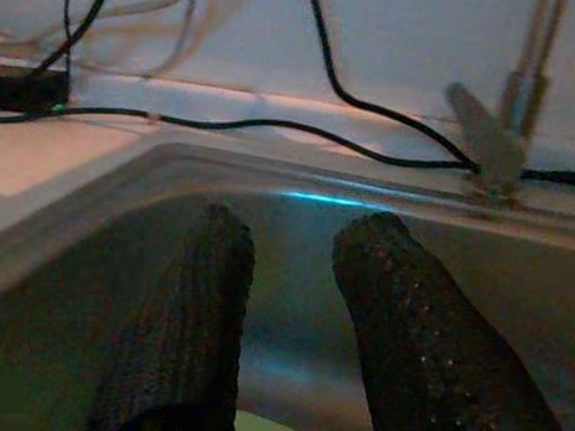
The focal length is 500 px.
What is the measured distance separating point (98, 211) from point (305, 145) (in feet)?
0.62

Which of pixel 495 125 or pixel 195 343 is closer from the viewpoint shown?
pixel 195 343

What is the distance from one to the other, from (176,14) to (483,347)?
414 mm

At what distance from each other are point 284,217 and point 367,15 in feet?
0.55

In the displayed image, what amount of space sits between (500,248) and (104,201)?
260 mm

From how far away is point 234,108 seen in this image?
44.1cm

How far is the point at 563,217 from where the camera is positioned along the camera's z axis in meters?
0.34

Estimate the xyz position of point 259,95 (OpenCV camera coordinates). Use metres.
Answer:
(-0.026, -0.106, 0.435)

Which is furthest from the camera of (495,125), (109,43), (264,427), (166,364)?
(109,43)

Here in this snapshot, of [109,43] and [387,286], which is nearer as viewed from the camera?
[387,286]

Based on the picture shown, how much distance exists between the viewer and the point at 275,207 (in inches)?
13.95

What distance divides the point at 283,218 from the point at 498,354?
291 millimetres

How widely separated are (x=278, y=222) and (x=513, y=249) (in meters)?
0.16

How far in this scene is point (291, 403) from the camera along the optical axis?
1.233 ft

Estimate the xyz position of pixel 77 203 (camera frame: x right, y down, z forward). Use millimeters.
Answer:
(-131, -7, 302)

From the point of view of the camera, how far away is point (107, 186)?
1.075 ft

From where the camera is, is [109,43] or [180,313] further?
[109,43]

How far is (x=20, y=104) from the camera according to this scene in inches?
17.49

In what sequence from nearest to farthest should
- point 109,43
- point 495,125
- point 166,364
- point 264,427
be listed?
point 166,364, point 495,125, point 264,427, point 109,43

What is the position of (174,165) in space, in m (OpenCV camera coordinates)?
(-0.086, -0.038, 0.369)

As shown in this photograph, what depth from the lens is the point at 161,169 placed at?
363mm

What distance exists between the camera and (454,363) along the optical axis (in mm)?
66

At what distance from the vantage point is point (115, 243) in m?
0.30
